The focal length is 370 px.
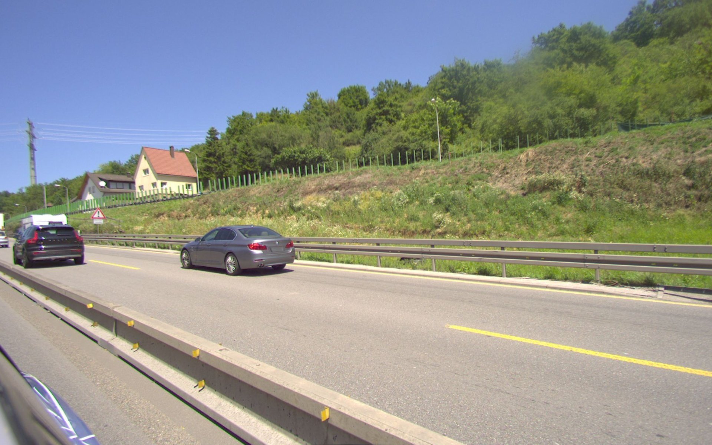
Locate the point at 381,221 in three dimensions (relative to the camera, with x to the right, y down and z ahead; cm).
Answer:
(183, 1, 2209)

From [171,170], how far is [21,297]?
65999 millimetres

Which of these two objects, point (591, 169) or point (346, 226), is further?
point (346, 226)

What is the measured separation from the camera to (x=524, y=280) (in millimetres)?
8416

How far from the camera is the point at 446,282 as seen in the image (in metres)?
8.82

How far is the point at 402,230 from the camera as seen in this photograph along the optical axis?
67.6ft

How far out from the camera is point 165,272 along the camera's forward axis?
12418 mm

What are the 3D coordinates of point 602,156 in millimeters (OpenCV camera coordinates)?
(13547, -3373, 19869)

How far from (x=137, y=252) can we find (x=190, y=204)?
53.7 feet

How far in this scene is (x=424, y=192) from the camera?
2230 centimetres

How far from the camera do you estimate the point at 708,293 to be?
22.8ft

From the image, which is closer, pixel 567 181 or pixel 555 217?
pixel 555 217

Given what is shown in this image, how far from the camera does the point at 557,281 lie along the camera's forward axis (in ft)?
27.0

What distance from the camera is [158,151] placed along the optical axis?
68910 millimetres

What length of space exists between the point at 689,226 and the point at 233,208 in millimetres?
29650

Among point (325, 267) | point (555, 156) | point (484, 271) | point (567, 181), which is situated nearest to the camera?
point (484, 271)

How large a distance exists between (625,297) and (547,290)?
126 cm

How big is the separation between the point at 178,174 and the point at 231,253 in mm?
64668

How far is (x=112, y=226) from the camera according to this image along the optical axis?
35.8 meters

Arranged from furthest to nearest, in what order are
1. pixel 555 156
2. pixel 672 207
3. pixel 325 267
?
pixel 555 156, pixel 672 207, pixel 325 267

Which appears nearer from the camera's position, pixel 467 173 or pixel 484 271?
pixel 484 271

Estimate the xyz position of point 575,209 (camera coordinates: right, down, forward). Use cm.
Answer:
(1052, -53, 1729)

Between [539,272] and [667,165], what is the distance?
12695mm
